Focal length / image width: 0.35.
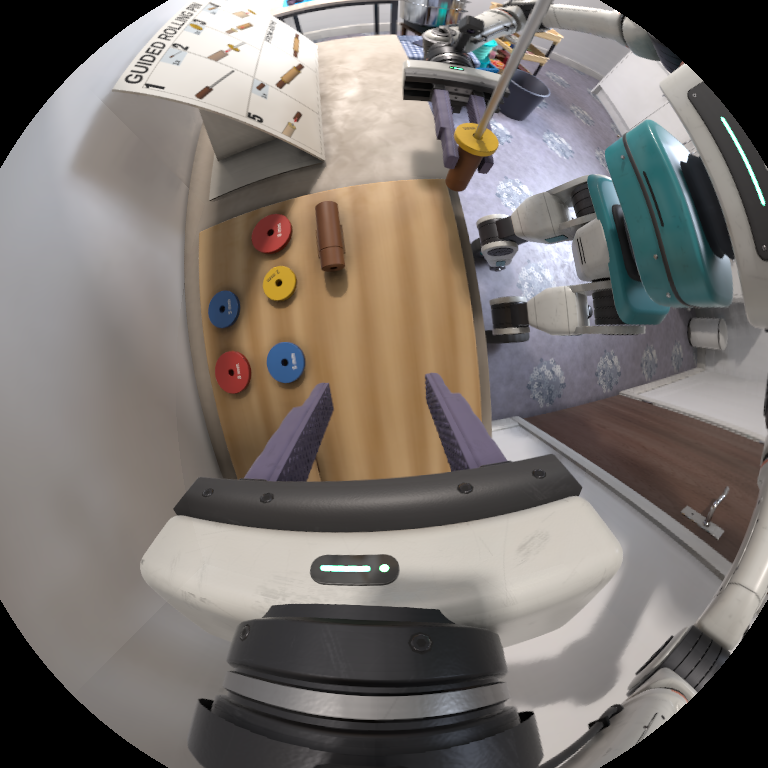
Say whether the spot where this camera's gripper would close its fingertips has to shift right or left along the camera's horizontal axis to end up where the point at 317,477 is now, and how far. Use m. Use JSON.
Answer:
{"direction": "left", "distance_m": 0.079}

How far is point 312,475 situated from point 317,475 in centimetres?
1.0

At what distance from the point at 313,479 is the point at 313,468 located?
0.014 meters

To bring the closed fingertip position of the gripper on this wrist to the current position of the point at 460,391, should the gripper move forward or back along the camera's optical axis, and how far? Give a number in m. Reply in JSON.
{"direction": "forward", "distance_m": 0.112}

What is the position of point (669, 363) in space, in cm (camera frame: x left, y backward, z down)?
(-217.2, -116.7, -15.6)

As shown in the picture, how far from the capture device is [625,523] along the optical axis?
0.378 metres

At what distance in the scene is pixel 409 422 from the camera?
0.326 metres

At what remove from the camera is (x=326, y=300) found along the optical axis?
30.1 cm

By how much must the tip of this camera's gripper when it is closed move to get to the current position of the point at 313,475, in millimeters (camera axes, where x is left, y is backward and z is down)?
(82, -97, 106)

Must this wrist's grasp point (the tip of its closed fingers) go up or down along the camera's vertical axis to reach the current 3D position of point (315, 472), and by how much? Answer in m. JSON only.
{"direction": "down", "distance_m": 0.103}

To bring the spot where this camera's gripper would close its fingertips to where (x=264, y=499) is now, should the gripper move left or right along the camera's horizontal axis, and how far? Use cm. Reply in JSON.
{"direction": "left", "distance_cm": 3.1}

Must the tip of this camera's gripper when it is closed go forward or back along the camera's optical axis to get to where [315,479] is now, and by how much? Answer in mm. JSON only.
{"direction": "forward", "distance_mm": 100}

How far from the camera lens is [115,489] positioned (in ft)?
0.507

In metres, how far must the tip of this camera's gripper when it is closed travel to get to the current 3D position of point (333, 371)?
0.123

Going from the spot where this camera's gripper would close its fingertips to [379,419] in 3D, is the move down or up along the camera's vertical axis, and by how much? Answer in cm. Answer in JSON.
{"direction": "down", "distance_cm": 3.7}

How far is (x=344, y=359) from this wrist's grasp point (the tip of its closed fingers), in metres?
0.118

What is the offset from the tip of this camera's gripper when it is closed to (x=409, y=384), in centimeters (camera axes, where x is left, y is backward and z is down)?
(-3.5, -11.0, -0.6)

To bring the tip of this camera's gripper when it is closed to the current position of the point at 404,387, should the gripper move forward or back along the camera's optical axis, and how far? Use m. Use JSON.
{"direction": "forward", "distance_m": 0.110}

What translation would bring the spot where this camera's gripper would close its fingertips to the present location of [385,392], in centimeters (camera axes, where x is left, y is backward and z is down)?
(-0.6, -11.1, 0.4)
